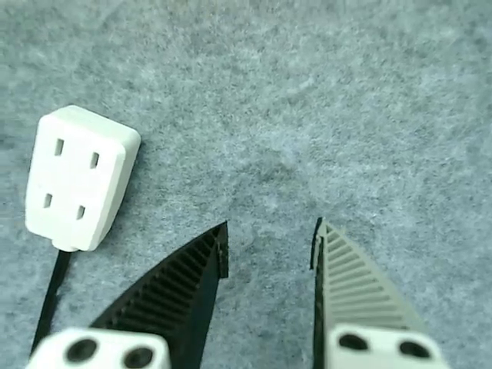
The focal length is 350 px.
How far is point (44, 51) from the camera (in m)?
0.129
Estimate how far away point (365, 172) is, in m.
0.145
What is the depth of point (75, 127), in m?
0.117
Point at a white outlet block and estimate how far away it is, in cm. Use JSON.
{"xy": [75, 177], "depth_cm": 12.2}
